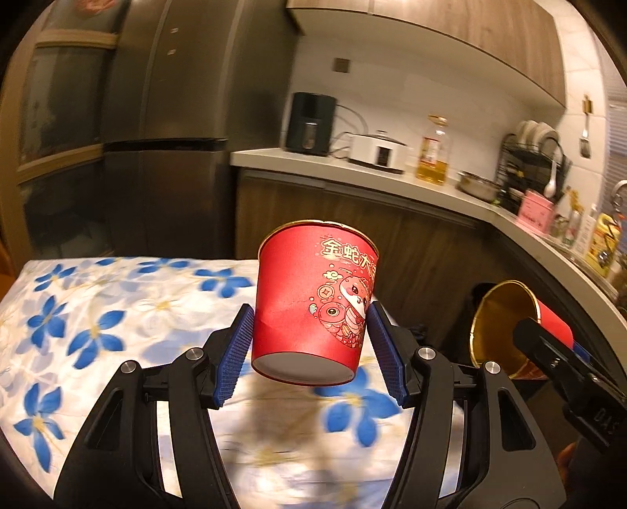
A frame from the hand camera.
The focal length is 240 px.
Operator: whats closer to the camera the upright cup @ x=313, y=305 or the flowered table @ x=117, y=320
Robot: The upright cup.
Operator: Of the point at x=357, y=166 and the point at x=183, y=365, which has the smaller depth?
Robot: The point at x=183, y=365.
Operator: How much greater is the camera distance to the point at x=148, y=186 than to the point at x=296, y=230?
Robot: 23.6 in.
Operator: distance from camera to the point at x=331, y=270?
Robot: 4.7 in.
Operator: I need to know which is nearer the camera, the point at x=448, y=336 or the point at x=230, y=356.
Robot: The point at x=230, y=356.
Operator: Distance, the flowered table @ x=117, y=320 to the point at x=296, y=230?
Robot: 11.0 in.
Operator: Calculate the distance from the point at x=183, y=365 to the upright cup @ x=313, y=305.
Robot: 2.4 in.
